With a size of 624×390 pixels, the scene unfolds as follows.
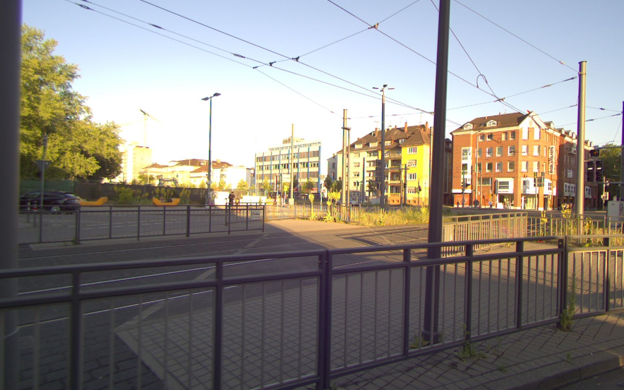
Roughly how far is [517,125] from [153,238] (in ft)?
265

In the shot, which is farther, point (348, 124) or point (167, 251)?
point (348, 124)

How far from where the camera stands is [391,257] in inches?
304

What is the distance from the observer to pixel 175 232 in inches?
438

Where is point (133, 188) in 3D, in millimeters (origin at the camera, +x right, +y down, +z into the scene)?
(-22218, -726, 44226)

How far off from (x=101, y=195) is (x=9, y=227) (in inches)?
1533

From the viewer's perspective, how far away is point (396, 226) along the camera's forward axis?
51.1 feet

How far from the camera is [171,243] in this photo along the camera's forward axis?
913cm

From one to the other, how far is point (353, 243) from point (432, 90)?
6972 mm

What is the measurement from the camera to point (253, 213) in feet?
41.1

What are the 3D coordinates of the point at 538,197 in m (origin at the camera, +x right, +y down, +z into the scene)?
(47.63, 0.42, 73.08)

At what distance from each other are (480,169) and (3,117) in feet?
282

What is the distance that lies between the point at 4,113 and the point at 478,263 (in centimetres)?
739

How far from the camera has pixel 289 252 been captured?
8.17 metres

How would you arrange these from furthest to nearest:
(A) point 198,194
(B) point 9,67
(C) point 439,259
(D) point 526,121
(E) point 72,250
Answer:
(D) point 526,121
(A) point 198,194
(E) point 72,250
(C) point 439,259
(B) point 9,67

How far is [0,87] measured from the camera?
2.13 metres

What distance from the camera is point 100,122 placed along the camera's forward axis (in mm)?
50963

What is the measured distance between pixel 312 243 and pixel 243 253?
227 centimetres

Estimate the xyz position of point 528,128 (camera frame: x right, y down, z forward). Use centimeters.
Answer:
(4558, -1330, 7311)

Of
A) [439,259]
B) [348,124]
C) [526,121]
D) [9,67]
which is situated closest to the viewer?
[9,67]

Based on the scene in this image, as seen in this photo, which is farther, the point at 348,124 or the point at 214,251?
the point at 348,124

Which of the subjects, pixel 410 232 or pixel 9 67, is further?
pixel 410 232

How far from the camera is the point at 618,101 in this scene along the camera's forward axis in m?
17.8
